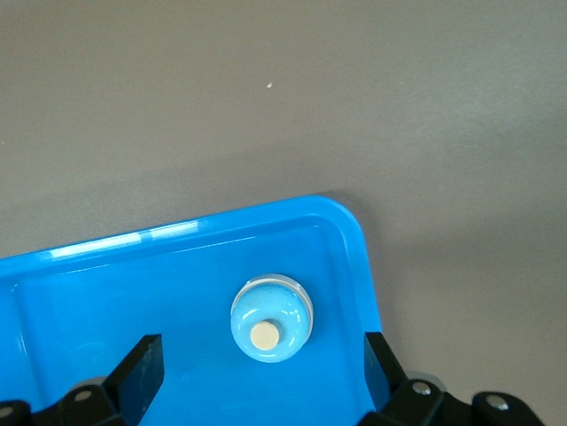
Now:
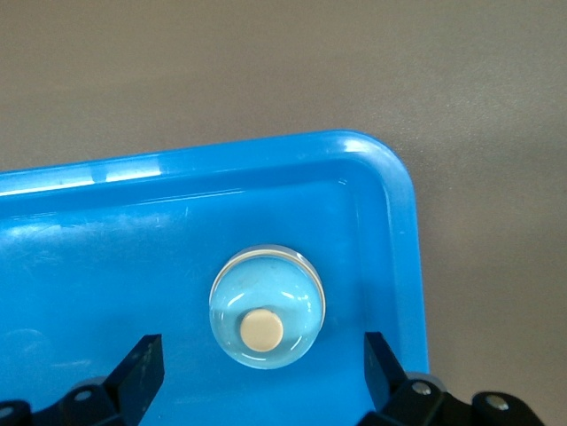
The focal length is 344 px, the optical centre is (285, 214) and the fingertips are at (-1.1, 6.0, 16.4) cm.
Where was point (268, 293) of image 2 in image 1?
[268, 310]
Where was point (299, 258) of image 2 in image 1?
[290, 283]
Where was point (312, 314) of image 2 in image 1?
[301, 322]
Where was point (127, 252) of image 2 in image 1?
[172, 285]
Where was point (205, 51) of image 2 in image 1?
[214, 141]
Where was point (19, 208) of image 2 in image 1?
[89, 263]
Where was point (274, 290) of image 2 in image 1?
[272, 308]
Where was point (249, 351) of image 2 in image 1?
[258, 350]
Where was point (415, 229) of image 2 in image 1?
[366, 260]
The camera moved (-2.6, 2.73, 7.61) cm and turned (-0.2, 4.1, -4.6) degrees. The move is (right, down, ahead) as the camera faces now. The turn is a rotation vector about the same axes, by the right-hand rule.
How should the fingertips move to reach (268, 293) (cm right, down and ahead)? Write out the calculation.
In image 1: (268, 310)
Lens distortion: small
With the camera's turn undone = (268, 310) rotated by (0.2, -4.1, 4.6) degrees = (236, 307)
Parallax in x = 236 − 268 = -32 px
Pixels from centre = 236 − 285 = -49 px
Depth = (focal length × move right − pixels from centre × move ahead) ÷ parallax = (344 × (-2.6) − (-49) × 7.61) ÷ (-32) = (-894.4 − (-372.89)) ÷ (-32) = -521.51 ÷ (-32) = 16.3 cm
Right of the camera = (x − centre x) × depth ÷ focal length = (268 − 285) × 16.3 ÷ 344 = -0.8 cm
Down from the camera = (y − centre y) × depth ÷ focal length = (293 − 214) × 16.3 ÷ 344 = 3.7 cm
From the fingertips = (right, down, depth) − fingertips = (-0.8, 3.7, 16.3) − (-1.1, 6.0, 16.4) = (0.3, -2.3, -0.1) cm
Would closing now pinch that exact spot? no
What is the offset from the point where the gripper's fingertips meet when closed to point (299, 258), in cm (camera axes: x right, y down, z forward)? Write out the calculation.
In image 1: (290, 283)
Lens distortion: small
With the camera's turn undone = (290, 283) rotated by (0.2, -4.1, 4.6) degrees = (260, 281)
Parallax in x = 260 − 299 = -39 px
Pixels from centre = 260 − 285 = -25 px
Depth = (focal length × move right − pixels from centre × move ahead) ÷ parallax = (344 × (-2.6) − (-25) × 7.61) ÷ (-39) = (-894.4 − (-190.25)) ÷ (-39) = -704.15 ÷ (-39) = 18.1 cm
Right of the camera = (x − centre x) × depth ÷ focal length = (299 − 285) × 18.1 ÷ 344 = 0.7 cm
Down from the camera = (y − centre y) × depth ÷ focal length = (258 − 214) × 18.1 ÷ 344 = 2.3 cm
From the fingertips = (right, down, depth) − fingertips = (0.7, 2.3, 18.1) − (-1.1, 6.0, 16.4) = (1.8, -3.7, 1.7) cm
Would closing now pinch that exact spot? no
